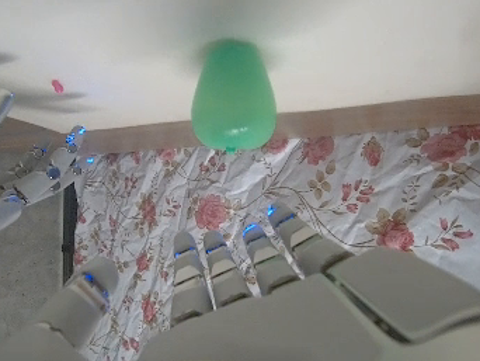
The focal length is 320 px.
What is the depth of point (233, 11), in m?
0.202
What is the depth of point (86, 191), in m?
0.957
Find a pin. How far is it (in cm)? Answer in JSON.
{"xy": [55, 87], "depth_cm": 33.4}
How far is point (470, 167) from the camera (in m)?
0.494
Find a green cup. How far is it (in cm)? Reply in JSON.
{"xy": [233, 93], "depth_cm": 22.9}
